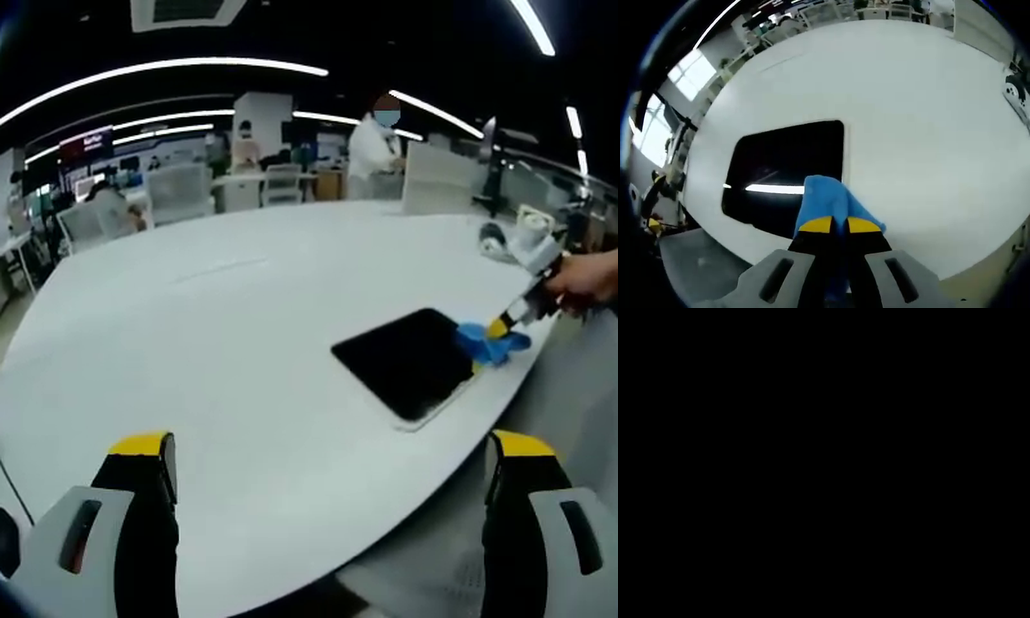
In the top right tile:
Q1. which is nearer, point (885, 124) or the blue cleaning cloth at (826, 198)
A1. the blue cleaning cloth at (826, 198)

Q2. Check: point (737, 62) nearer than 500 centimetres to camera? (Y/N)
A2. Y

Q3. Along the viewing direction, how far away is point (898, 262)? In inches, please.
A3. ~1.8 inches

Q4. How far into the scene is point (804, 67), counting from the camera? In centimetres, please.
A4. ~30.5 centimetres

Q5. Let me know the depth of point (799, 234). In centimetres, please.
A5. ~7.8 centimetres

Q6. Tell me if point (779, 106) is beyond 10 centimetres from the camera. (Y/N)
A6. Y

